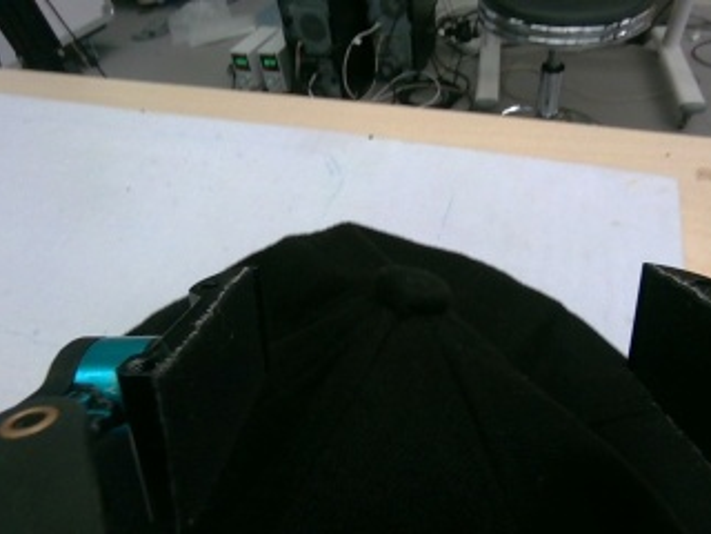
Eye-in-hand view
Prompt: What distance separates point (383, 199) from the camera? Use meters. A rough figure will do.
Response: around 0.29 m

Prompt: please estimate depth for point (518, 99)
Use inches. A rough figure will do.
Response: around 60 in

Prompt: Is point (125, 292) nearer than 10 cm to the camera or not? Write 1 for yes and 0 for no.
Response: 0

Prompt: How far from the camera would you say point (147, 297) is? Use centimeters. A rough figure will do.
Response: around 26 cm

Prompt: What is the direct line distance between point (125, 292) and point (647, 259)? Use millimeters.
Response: around 274 mm

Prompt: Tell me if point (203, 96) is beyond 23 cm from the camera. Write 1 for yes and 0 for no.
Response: 1

